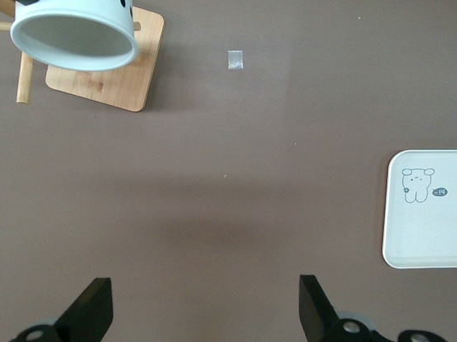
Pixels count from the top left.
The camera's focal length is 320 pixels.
**Question:** how much left or right till im lined up with the cup at (89, 33)
**Answer:** 4.7 inches left

**Question:** Robot self-check: advance 8 inches in gripper direction; still short of the cup at (89, 33)? (Y/N)
**Answer:** N

